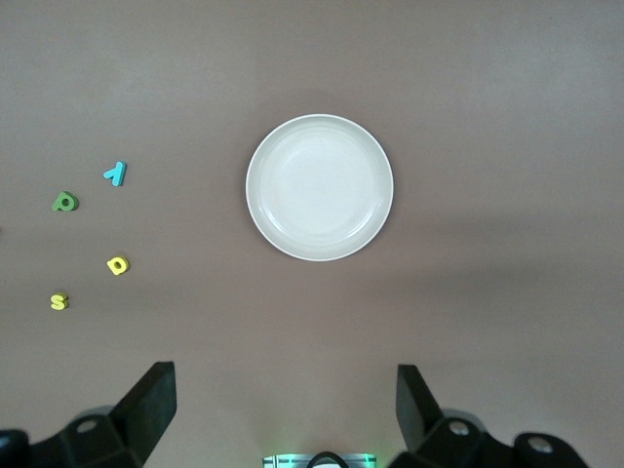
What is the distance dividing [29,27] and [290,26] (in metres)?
0.335

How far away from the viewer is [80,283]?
0.571 m

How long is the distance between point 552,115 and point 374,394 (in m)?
0.491

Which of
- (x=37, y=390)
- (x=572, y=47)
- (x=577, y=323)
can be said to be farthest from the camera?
(x=37, y=390)

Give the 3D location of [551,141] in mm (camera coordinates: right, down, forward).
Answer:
(326, -129, 515)

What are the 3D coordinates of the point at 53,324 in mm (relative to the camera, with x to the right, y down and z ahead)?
(-412, 140, 589)

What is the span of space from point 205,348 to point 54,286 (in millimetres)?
248

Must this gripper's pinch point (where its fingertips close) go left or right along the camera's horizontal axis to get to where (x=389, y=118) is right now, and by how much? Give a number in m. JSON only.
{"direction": "right", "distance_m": 0.112}

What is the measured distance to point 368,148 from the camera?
19.87 inches

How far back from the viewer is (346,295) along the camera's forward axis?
1.881 ft

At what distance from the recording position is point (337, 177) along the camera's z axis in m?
0.525

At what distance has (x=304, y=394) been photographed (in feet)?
2.028

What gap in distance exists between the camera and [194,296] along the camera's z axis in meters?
0.576

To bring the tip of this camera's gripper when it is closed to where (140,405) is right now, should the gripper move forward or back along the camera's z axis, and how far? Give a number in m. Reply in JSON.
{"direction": "back", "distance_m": 0.044}

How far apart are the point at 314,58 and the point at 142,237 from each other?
350 millimetres

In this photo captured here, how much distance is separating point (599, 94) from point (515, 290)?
0.290m

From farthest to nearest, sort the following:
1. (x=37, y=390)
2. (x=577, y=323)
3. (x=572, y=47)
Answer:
(x=37, y=390) → (x=577, y=323) → (x=572, y=47)

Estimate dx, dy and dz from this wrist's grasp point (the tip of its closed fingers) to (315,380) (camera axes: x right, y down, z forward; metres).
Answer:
(0.012, 0.176, 0.448)

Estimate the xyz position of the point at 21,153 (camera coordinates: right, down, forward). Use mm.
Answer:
(-408, -115, 522)

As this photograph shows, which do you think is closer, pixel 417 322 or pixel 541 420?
pixel 417 322

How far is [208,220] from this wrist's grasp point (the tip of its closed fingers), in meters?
0.416

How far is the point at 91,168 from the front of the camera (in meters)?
0.527

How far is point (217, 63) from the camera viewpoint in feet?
1.614

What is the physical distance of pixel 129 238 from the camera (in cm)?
55.2

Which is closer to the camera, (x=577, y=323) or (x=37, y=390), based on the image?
(x=577, y=323)

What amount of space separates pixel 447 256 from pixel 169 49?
0.478 meters

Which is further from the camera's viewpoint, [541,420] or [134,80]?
[541,420]
